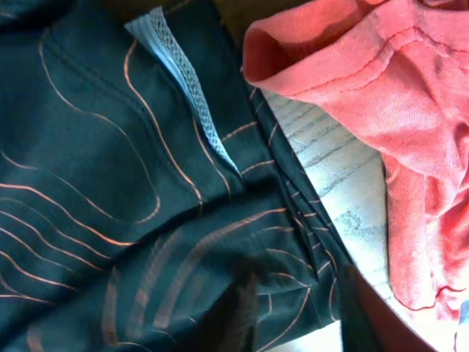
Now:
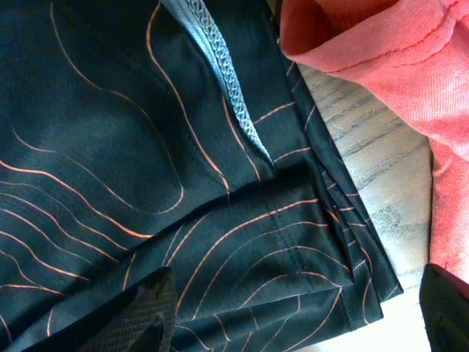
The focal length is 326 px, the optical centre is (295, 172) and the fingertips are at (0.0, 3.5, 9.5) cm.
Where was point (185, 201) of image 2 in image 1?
[161, 211]
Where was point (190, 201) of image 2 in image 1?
[166, 210]
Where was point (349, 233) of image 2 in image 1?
[313, 236]
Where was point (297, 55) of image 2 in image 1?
[258, 82]
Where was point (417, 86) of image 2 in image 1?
[362, 107]
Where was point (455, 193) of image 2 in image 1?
[404, 198]
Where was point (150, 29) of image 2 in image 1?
[128, 62]
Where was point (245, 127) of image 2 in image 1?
[213, 144]
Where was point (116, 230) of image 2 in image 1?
[97, 239]
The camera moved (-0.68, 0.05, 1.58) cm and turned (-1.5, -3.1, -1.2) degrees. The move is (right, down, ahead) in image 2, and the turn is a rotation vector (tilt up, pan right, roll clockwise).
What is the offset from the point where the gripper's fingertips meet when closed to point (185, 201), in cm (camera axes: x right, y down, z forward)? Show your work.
Same point in image 1: (161, 211)
Lens distortion: small
Corrected for the turn = (161, 211) rotated by (1.5, 3.1, 1.2) degrees = (181, 199)
Shift in x = 181 - 185 = -4 px, too small to triangulate
Depth: about 13.2 cm
Right of the camera = (x - centre x) * depth / focal length = (185 - 295) * 13.2 / 326 = -4.5 cm
Down from the camera = (y - centre y) * depth / focal length = (201 - 172) * 13.2 / 326 = 1.2 cm
From the fingertips = (right, down, depth) - fingertips = (-4.5, 1.2, 13.2) - (0.0, 3.5, 9.5) = (-4.5, -2.3, 3.7) cm
Between the fingers? no
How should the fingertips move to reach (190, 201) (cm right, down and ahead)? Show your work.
Same point in image 1: (166, 210)
Lens distortion: small
Corrected for the turn = (166, 210) rotated by (1.5, 3.1, 1.2) degrees = (186, 198)
Shift in x = 186 - 190 = -4 px, too small to triangulate
Depth: about 13.2 cm
Right of the camera = (x - centre x) * depth / focal length = (190 - 295) * 13.2 / 326 = -4.3 cm
Down from the camera = (y - centre y) * depth / focal length = (201 - 172) * 13.2 / 326 = 1.2 cm
From the fingertips = (right, down, depth) - fingertips = (-4.3, 1.2, 13.2) - (0.0, 3.5, 9.5) = (-4.3, -2.3, 3.7) cm
Between the fingers? no
